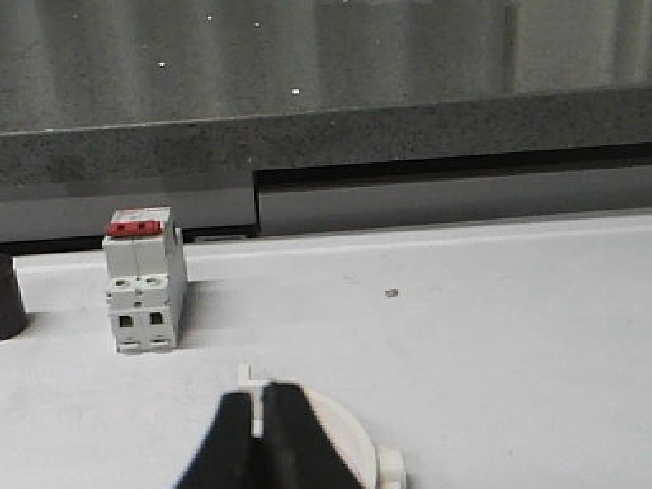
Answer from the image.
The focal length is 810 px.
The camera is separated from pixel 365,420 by 0.406 metres.
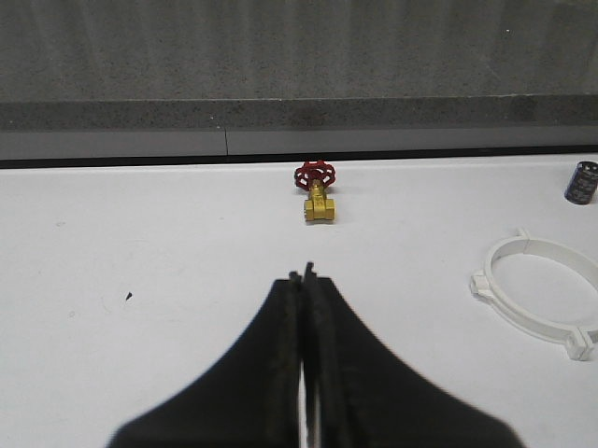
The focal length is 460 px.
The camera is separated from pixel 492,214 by 0.550 metres.
